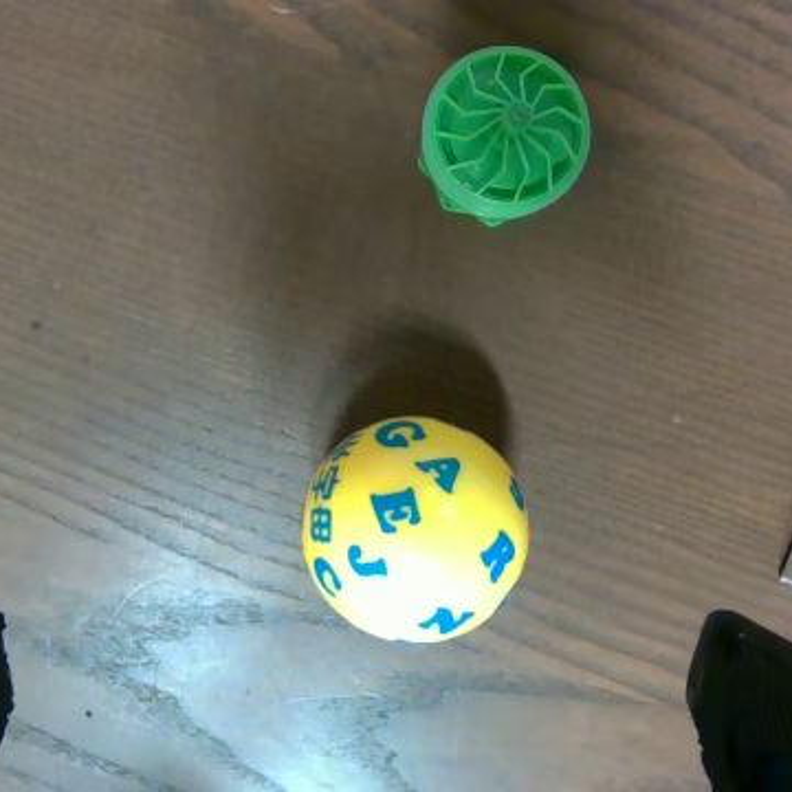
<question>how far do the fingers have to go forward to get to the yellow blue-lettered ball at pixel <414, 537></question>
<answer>around 0.078 metres</answer>
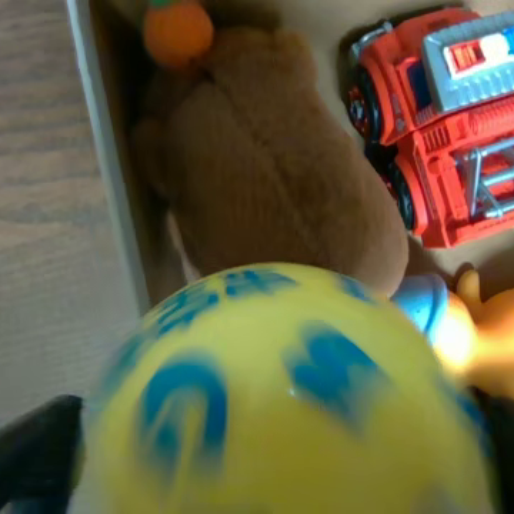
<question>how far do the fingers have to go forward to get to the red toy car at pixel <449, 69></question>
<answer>around 0.101 metres</answer>
